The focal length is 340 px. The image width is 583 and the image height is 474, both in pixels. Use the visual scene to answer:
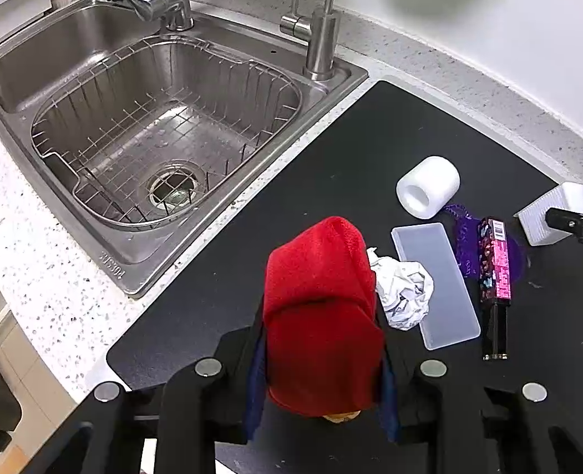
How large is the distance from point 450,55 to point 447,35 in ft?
0.095

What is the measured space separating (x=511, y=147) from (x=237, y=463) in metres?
0.462

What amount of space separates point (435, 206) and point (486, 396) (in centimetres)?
23.8

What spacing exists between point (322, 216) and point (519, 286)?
0.656 ft

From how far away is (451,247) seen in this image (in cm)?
28.1

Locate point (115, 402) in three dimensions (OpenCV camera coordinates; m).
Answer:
(-0.040, 0.037, 0.063)

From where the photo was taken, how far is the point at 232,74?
0.446m

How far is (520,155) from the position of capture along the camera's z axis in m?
0.367

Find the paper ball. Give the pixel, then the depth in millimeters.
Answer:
(402,288), 212 millimeters

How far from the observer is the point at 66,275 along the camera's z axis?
243mm

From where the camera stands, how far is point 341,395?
87 mm

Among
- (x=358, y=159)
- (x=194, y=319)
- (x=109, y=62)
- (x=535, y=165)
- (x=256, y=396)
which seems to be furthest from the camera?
(x=109, y=62)

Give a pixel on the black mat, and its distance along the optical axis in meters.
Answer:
(428,127), 0.372 meters

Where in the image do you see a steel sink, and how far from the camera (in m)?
(140, 121), 0.520 m

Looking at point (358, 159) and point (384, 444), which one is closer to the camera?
point (384, 444)

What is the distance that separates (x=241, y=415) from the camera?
0.066 meters

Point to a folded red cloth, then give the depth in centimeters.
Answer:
(317, 315), 8.9 centimeters

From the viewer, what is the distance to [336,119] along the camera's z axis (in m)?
0.363

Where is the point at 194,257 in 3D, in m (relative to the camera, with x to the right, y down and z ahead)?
(-0.077, 0.017, 0.264)

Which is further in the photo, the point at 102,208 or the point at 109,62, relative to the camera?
the point at 109,62

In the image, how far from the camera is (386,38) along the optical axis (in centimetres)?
41.2
